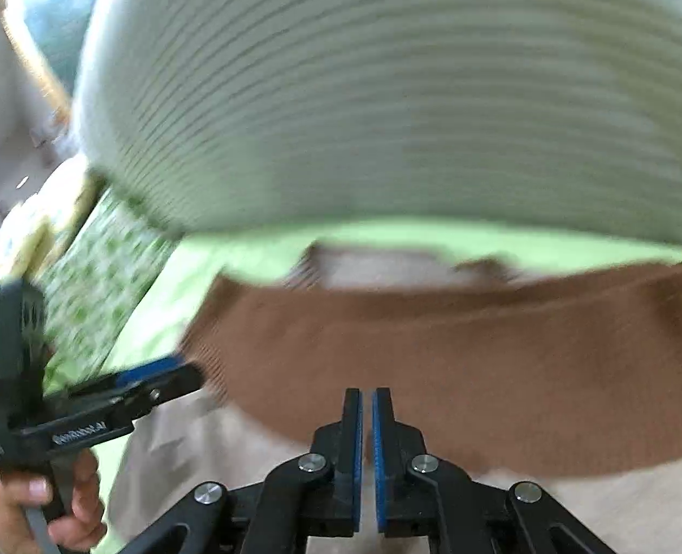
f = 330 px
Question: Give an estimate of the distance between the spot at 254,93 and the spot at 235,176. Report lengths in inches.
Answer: Best guess: 3.9 inches.

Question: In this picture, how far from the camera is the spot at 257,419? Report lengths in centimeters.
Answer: The depth is 20.7 centimeters.

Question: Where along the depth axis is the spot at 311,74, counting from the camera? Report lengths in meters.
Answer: 0.182 meters, roughly.

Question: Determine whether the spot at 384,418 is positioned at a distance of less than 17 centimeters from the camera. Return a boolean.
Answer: true

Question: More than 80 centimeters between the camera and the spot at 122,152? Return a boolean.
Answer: false

